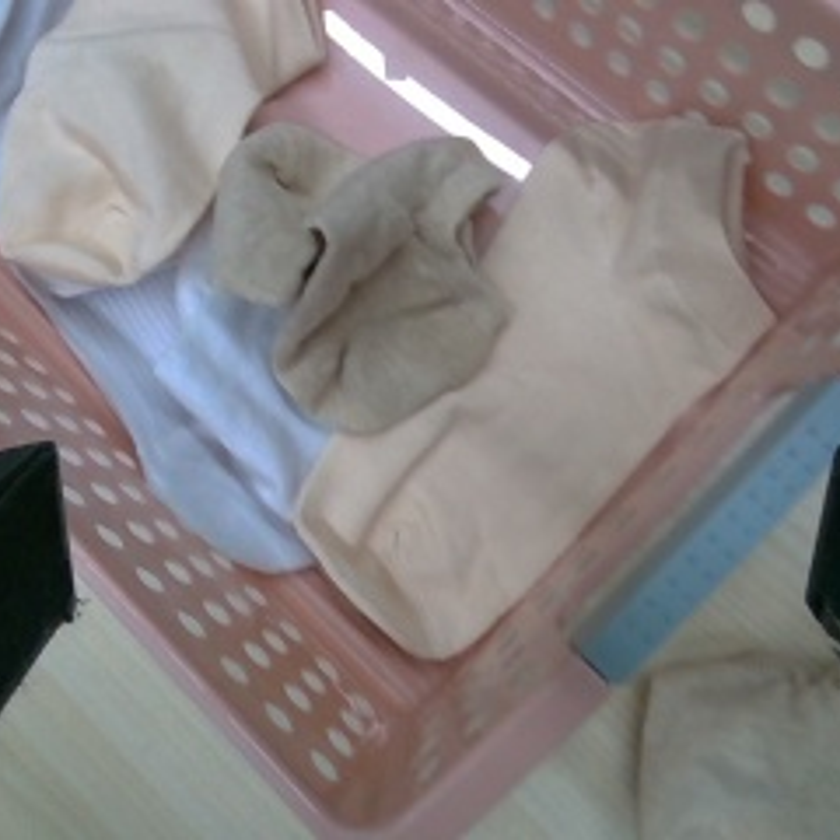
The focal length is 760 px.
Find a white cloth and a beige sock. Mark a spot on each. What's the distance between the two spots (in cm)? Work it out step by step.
White cloth: pixel (764, 761), depth: about 22.5 cm
Beige sock: pixel (449, 498), depth: about 24.1 cm
Gap across the image: about 12.0 cm
Depth gap = 24.1 - 22.5 = 1.6 cm
Total distance = sqrt(gap across the image^2 + depth gap^2) = sqrt(12.0^2 + 1.6^2) = 12.1 cm
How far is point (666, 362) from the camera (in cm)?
23.6
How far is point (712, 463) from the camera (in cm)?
18.5
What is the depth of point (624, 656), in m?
0.15
